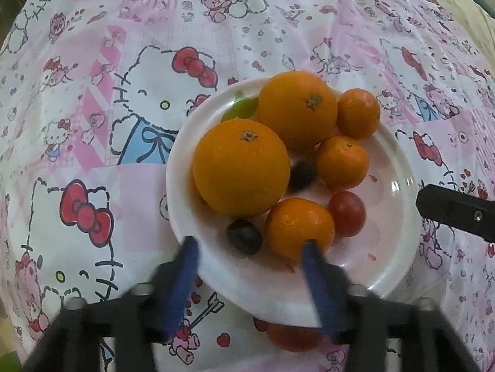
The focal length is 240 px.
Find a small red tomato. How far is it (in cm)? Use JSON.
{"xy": [346, 209], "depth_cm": 15.6}
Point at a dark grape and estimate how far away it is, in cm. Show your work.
Pixel: (242, 234)
Opposite edges: (231, 223), (258, 250)
Size in pixels = √((258 − 231)² + (250 − 223)²) = 38 px
Physical size ≈ 2.5 cm
Depth = focal length × physical size / size in pixels = 240 × 2.5 / 38 = 15.8 cm
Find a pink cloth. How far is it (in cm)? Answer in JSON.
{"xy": [125, 37], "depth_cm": 19.5}
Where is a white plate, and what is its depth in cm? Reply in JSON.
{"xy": [377, 259], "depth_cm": 15.6}
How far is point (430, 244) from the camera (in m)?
0.171
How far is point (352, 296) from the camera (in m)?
0.071
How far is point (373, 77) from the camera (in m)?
0.236
